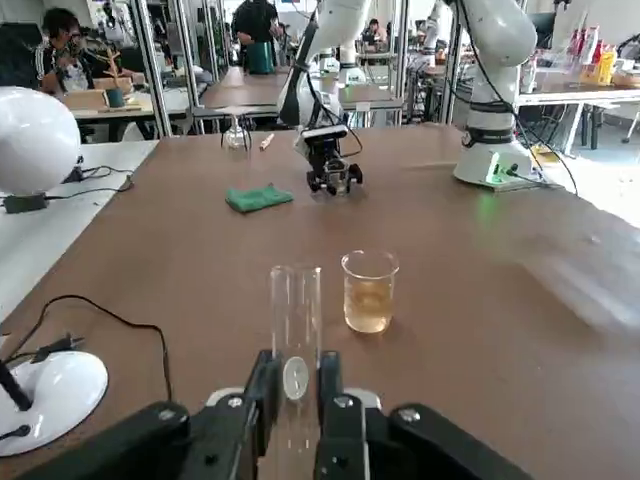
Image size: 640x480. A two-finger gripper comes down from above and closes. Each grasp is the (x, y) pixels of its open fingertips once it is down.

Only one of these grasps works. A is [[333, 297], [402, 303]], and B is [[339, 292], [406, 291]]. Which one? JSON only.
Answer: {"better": "B", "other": "slips"}

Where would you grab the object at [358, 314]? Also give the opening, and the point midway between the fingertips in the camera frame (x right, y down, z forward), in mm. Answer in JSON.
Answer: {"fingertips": [[336, 276], [401, 280]], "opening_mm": 90, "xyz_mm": [66, 47, 546]}

